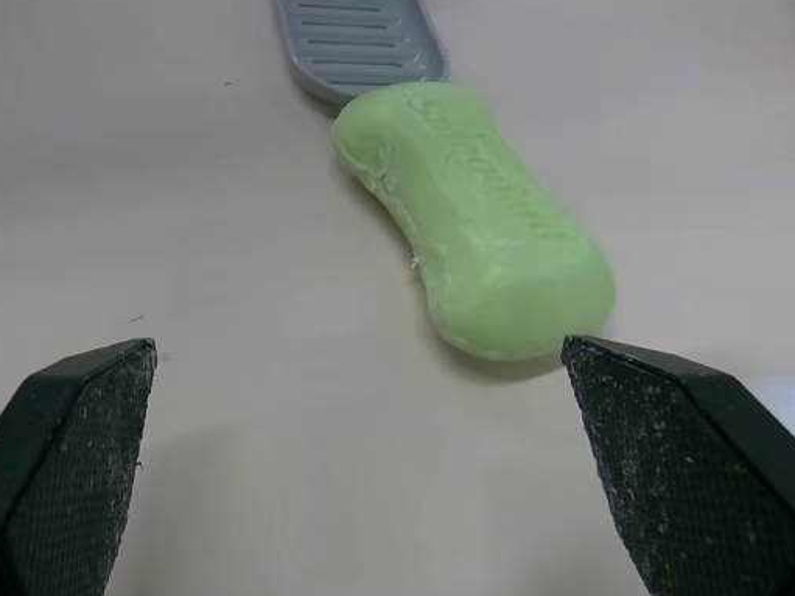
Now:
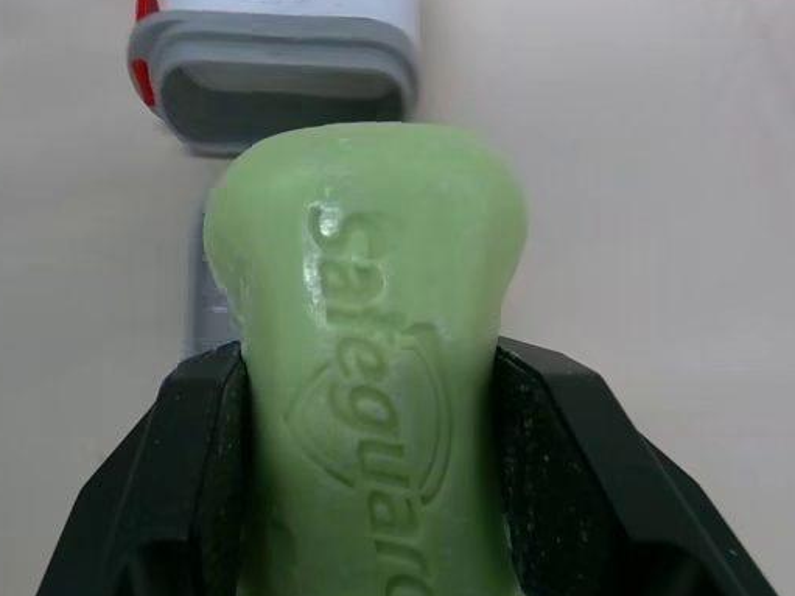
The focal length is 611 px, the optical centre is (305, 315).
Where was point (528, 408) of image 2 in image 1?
on the gripper
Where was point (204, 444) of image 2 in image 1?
on the gripper
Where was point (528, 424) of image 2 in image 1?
on the gripper
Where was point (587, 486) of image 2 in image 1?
on the gripper
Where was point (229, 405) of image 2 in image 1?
on the gripper
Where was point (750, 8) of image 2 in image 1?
out of view
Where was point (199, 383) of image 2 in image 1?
on the gripper
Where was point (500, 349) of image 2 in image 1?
on the gripper
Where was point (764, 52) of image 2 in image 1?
out of view
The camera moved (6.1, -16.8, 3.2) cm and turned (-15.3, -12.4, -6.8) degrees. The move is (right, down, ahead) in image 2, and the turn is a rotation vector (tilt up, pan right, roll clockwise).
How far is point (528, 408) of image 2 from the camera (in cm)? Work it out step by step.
Match in image 1: it moves with the camera, so can't triangulate
Estimated depth ≈ 7.4 cm
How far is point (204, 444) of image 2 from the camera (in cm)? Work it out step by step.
Match in image 1: it moves with the camera, so can't triangulate
Estimated depth ≈ 6.7 cm
